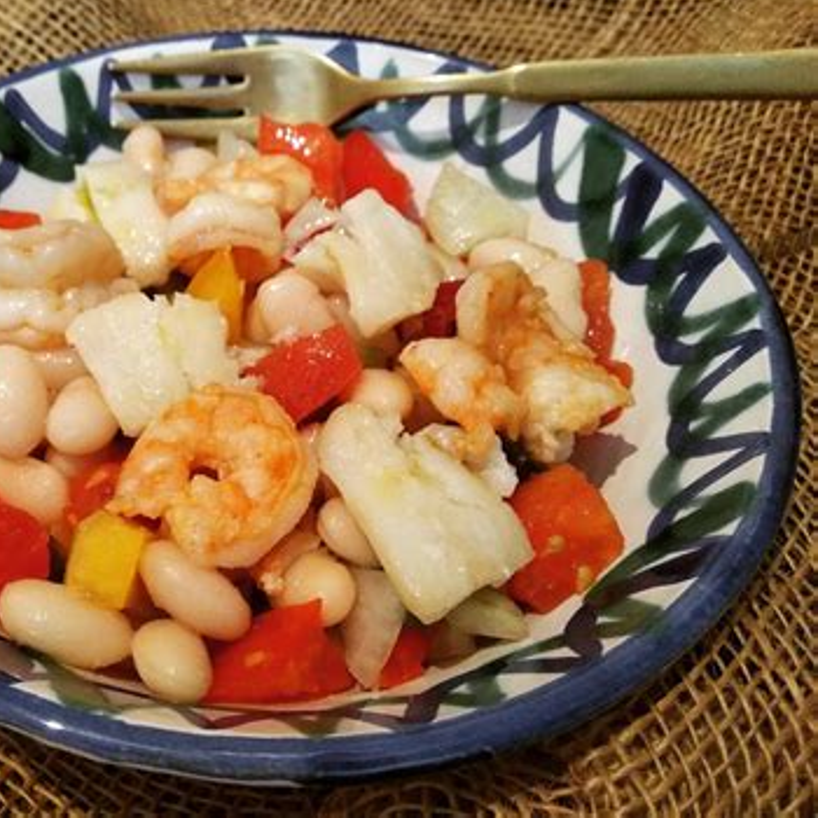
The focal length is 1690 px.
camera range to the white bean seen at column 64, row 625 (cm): 27.7
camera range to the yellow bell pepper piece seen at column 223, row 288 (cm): 32.6
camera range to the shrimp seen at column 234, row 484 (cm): 28.5
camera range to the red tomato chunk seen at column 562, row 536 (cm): 29.7
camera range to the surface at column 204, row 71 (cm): 38.4
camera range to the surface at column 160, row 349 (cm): 30.7
